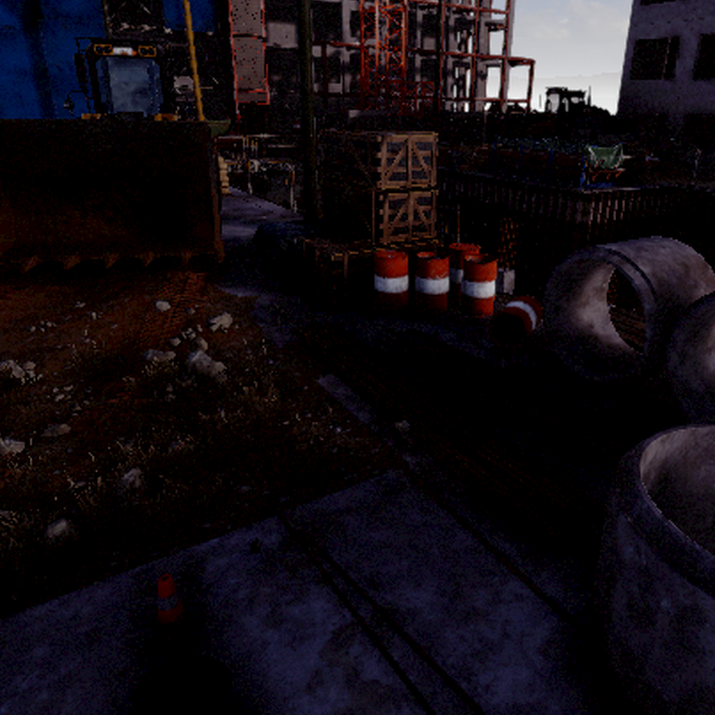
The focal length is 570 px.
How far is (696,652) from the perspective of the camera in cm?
262

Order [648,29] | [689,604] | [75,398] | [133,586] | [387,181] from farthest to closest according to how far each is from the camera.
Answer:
[648,29]
[387,181]
[75,398]
[133,586]
[689,604]

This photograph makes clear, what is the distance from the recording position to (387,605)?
3966 mm

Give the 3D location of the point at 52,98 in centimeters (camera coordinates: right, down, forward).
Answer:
(-2113, -1828, 4070)

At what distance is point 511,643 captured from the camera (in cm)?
366

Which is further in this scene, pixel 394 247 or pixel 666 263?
pixel 394 247

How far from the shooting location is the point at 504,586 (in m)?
4.07

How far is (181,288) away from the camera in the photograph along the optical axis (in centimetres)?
980

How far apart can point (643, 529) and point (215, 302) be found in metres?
7.81

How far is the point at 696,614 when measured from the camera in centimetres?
256

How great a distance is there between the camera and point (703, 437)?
3569mm

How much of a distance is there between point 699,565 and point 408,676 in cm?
183

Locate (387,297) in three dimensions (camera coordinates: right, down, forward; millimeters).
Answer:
(527, -1007, 9155)

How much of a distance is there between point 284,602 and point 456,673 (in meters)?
1.24

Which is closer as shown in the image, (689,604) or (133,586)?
(689,604)

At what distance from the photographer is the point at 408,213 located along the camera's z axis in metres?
9.78

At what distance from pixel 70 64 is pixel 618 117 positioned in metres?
37.4

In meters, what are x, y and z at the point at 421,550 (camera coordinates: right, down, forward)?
(0.51, 1.46, 4.41)

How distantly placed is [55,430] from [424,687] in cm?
454

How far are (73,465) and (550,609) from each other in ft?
14.4

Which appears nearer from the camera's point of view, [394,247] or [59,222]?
[394,247]

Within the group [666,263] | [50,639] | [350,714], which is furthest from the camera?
[666,263]

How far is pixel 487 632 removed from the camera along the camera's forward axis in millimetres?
3737
